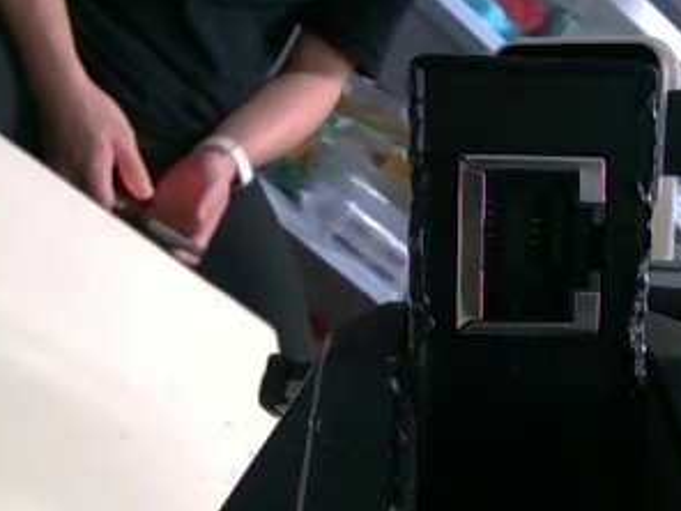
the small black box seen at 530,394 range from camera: 8.0 centimeters
